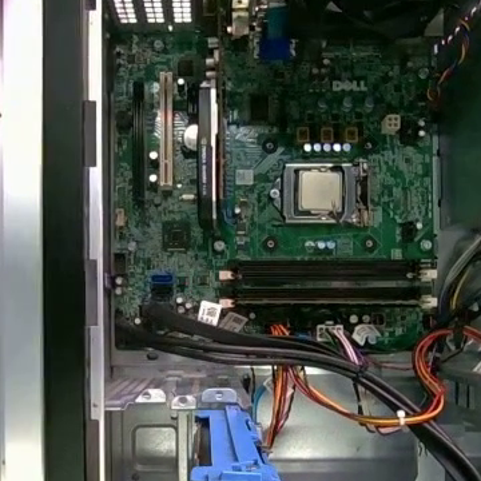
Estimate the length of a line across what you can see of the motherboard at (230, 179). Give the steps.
Real span ≈ 24.1 cm
Endpoints: (114, 179), (432, 179)
Apparent span = 432 - 114 = 318 px
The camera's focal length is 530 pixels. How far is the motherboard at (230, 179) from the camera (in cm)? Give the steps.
Depth = focal length · real span / apparent span = 530 · 24.1 / 318 = 40.2 cm
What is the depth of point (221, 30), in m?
0.379
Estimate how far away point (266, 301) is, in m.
0.385
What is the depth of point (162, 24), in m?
0.392
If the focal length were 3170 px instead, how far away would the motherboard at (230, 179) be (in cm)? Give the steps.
Depth = focal length · real span / apparent span = 3170 · 24.1 / 318 = 240.2 cm
